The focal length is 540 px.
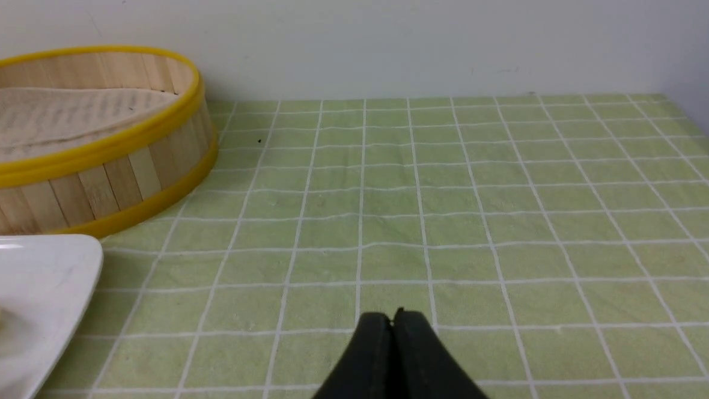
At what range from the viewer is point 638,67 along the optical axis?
569 millimetres

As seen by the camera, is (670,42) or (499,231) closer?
(499,231)

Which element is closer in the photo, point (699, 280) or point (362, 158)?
point (699, 280)

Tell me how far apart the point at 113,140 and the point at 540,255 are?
0.31 metres

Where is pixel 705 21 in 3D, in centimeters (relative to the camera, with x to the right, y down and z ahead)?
(35.0, -17.8, 53.8)

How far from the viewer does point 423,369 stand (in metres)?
0.09

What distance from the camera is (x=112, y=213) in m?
0.41

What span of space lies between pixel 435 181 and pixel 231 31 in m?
0.28

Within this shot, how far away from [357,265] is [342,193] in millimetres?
92

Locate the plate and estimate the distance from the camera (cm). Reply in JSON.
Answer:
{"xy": [38, 273], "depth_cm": 36.8}

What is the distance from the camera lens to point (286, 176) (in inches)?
18.62

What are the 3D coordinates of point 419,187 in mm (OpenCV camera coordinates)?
(54, -10, 447)

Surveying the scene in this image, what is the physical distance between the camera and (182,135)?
44.7 centimetres

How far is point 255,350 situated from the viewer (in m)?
0.32

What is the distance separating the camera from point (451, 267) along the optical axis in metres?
0.36

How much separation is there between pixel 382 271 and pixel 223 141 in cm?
25.0

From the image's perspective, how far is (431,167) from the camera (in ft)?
1.55

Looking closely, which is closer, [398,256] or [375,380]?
[375,380]
